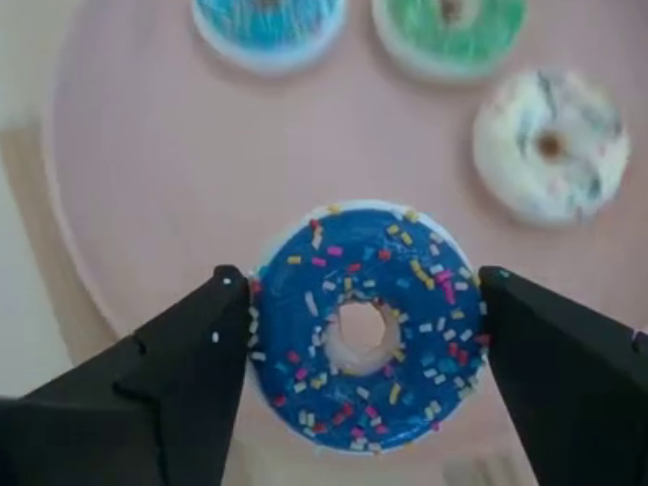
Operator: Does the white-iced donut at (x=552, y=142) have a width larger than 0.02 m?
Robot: Yes.
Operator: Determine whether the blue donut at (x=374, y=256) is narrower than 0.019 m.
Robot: No.
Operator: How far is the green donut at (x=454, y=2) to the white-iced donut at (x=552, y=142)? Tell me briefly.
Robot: Just about 0.054 m.
